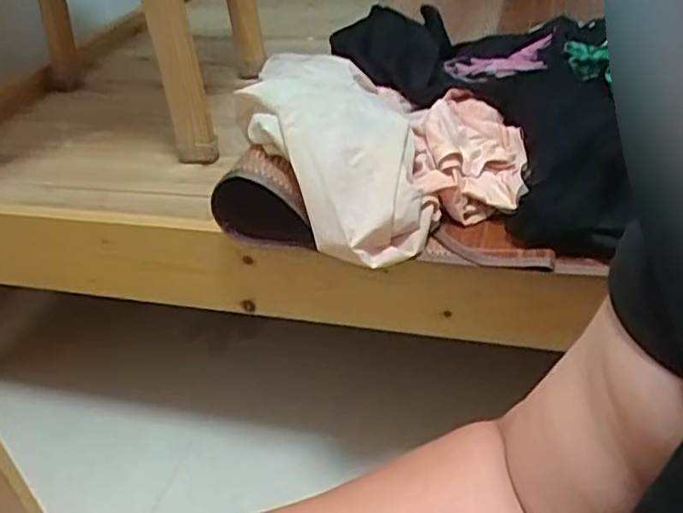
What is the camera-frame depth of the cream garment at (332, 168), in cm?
79.5
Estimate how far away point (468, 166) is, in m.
0.789
